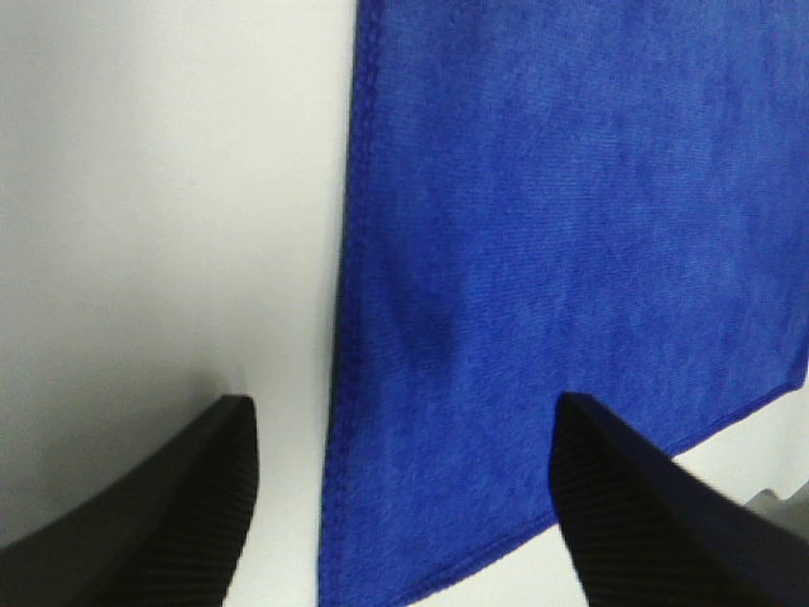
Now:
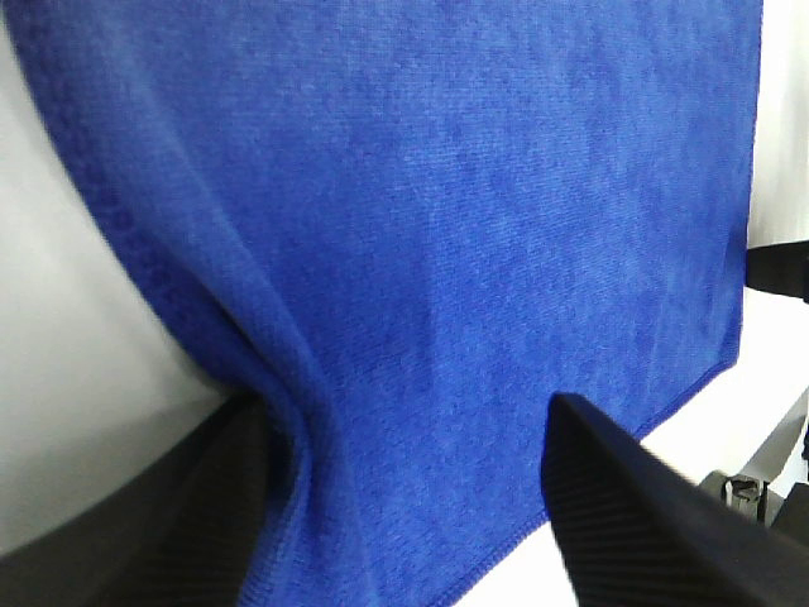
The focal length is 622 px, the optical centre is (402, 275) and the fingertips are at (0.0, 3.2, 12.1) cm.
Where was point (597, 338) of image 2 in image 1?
[693, 328]
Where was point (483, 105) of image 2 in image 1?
[641, 106]
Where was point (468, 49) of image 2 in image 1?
[637, 59]
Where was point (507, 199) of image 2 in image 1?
[645, 188]
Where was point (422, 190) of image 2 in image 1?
[589, 166]
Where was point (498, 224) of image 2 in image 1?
[636, 208]
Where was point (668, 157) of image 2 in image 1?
[769, 181]
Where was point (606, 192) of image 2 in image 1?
[717, 201]
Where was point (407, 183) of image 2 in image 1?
[580, 158]
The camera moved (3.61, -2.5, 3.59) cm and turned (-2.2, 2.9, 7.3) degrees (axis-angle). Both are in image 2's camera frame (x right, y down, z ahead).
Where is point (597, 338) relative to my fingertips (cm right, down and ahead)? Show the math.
Match in image 1: (693, 328)
Lens distortion: small
With the camera's turn undone = (693, 328) rotated by (2.2, -2.9, -7.3) degrees = (658, 269)
Disparity in y = 269 − 338 = -69 px
Pixels from centre = 269 − 275 = -6 px
Depth = (focal length × move down − pixels from centre × move ahead) ÷ disparity = (622 × (-2.5) − (-6) × 3.59) ÷ (-69) = (-1555 − (-21.54)) ÷ (-69) = -1533.46 ÷ (-69) = 22.2 cm
Right of the camera = (x − centre x) × depth ÷ focal length = (597 − 402) × 22.2 ÷ 622 = 7.0 cm
Down from the camera = (y − centre y) × depth ÷ focal length = (338 − 275) × 22.2 ÷ 622 = 2.2 cm
From the fingertips = (right, down, depth) − fingertips = (7.0, 2.2, 22.2) − (0.0, 3.2, 12.1) = (7.0, -1.0, 10.1) cm
Is that point where the fingertips would close? no
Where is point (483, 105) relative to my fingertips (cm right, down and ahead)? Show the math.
Match in image 1: (641, 106)
Lens distortion: small
With the camera's turn undone = (641, 106) rotated by (2.2, -2.9, -7.3) degrees = (584, 56)
Disparity in x = 584 − 483 = 101 px
Pixels from centre = 584 − 402 = 182 px
Depth = (focal length × move right − pixels from centre × move ahead) ÷ disparity = (622 × 3.61 − 182 × 3.59) ÷ 101 = (2245.42 − 653.38) ÷ 101 = 1592.04 ÷ 101 = 15.8 cm
Right of the camera = (x − centre x) × depth ÷ focal length = (483 − 402) × 15.8 ÷ 622 = 2.1 cm
Down from the camera = (y − centre y) × depth ÷ focal length = (105 − 275) × 15.8 ÷ 622 = -4.3 cm
From the fingertips = (right, down, depth) − fingertips = (2.1, -4.3, 15.8) − (0.0, 3.2, 12.1) = (2.1, -7.5, 3.7) cm
Is that point where the fingertips would close? no
